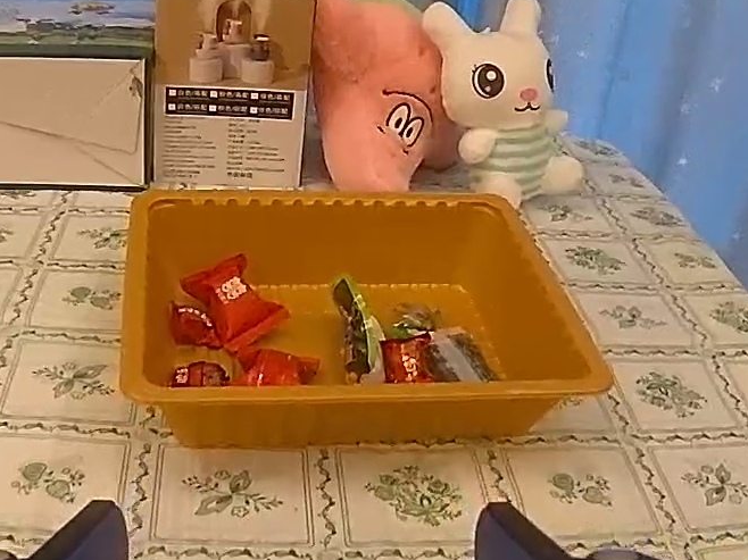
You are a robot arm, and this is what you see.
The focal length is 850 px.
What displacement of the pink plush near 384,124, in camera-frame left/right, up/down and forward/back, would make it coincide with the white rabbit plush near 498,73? Right: 9.6 cm, then up: 4.1 cm, then back: 2.9 cm.
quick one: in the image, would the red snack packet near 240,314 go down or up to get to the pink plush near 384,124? Up.
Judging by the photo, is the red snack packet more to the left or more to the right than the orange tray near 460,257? Left.
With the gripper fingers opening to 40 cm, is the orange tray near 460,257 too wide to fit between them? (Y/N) N.
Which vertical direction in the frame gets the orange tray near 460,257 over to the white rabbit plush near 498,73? Up.
